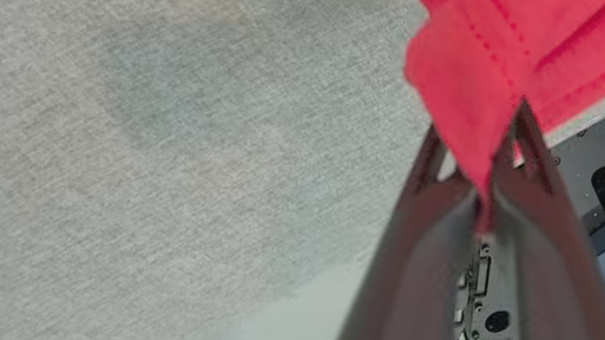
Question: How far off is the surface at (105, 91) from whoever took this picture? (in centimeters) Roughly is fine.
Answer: I'd estimate 20 cm.

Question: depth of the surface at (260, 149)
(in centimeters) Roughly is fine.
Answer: 21 cm or so.

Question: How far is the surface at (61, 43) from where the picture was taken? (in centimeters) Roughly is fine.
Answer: 19 cm from the camera.

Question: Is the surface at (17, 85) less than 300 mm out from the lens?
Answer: Yes.

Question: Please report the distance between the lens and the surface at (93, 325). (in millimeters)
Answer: Roughly 255 mm from the viewpoint.

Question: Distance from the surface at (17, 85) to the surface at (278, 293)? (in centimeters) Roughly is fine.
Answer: Estimated: 12 cm.

